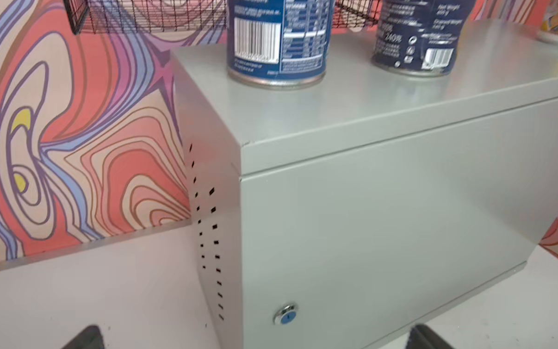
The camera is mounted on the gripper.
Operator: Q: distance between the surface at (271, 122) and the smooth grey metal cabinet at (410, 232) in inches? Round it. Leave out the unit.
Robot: 8
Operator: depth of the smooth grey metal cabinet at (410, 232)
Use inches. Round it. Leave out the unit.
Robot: 13
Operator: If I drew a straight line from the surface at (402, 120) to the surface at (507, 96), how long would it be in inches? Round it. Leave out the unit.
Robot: 5
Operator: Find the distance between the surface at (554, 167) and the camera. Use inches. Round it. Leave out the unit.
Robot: 16
